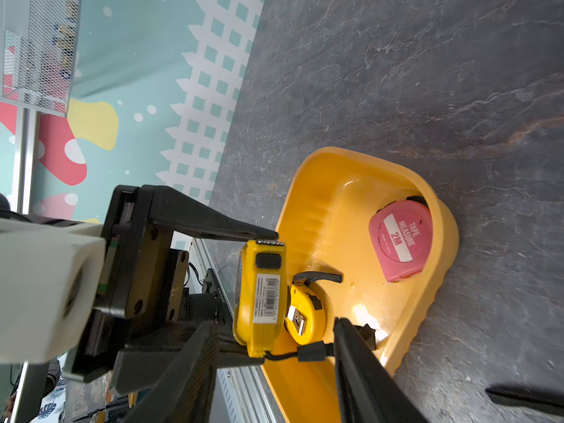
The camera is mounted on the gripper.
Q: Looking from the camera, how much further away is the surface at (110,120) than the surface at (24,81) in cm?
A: Around 19.1 cm
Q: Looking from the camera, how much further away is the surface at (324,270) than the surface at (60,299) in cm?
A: Around 23.5 cm
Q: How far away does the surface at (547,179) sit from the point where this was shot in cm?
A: Around 16.2 cm
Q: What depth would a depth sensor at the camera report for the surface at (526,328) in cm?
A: Around 16.2 cm
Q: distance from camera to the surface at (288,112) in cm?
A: Around 41.9 cm
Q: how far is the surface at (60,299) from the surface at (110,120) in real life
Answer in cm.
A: Around 64.3 cm
